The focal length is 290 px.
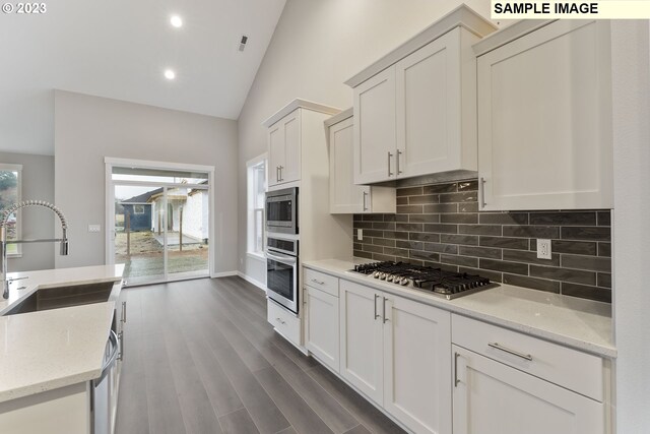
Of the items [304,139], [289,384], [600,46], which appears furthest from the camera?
[304,139]

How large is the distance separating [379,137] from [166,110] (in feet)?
17.7

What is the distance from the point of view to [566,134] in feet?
4.20

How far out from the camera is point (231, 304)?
14.3 feet

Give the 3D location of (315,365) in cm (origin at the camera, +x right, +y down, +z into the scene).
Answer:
(-9, 136, 261)

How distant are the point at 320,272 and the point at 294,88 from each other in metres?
3.05

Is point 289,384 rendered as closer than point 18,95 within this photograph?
Yes

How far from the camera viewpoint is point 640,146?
97cm

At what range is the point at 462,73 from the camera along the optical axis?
1.59 m

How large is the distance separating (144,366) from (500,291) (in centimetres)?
298

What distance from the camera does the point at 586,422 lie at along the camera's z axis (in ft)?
3.40

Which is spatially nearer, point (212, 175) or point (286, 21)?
point (286, 21)

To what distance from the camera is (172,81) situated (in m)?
5.29

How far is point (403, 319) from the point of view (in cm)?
173

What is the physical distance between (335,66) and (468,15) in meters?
2.05

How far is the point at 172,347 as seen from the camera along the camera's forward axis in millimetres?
2984

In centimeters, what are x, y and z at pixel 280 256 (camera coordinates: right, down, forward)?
(-47, 42, 304)

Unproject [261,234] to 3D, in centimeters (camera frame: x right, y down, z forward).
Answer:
(-123, 33, 554)

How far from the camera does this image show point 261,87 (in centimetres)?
535

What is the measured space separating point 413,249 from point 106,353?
211cm

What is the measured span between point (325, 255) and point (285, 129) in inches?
54.5

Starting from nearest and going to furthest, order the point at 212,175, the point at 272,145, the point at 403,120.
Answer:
the point at 403,120 < the point at 272,145 < the point at 212,175

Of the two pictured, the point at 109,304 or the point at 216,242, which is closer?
the point at 109,304
